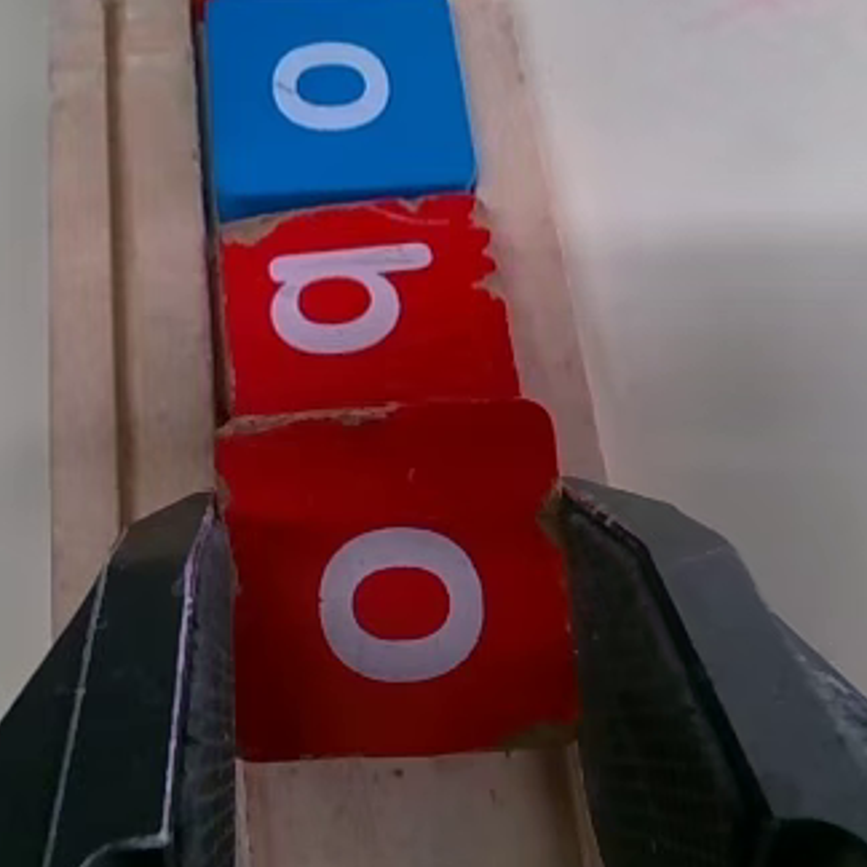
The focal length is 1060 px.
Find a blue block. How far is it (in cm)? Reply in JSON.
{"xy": [333, 84], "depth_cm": 12.9}
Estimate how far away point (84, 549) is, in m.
0.114
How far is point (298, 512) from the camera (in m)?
0.095
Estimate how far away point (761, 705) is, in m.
0.064
